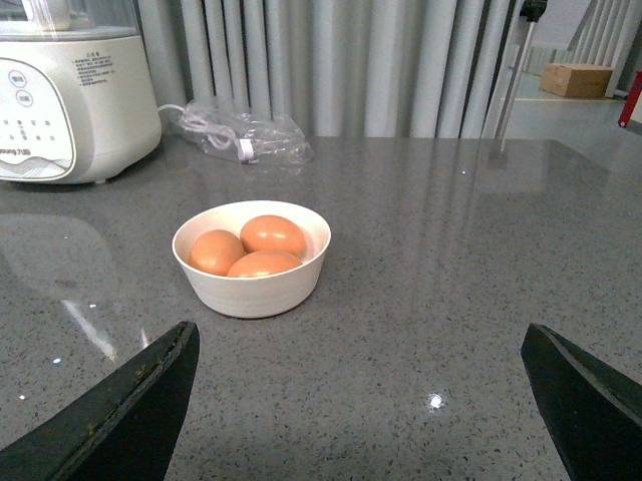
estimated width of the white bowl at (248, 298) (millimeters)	107
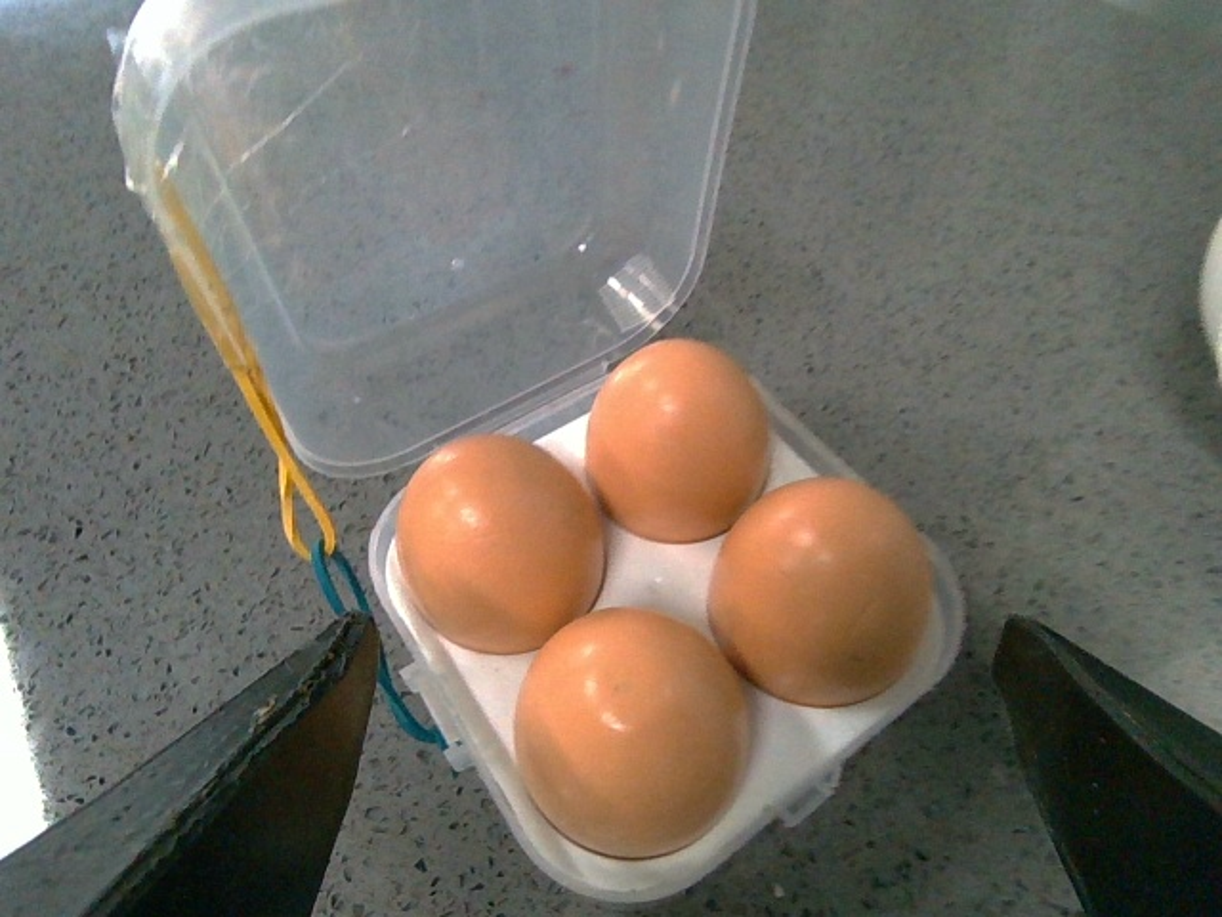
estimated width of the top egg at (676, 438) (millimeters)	40
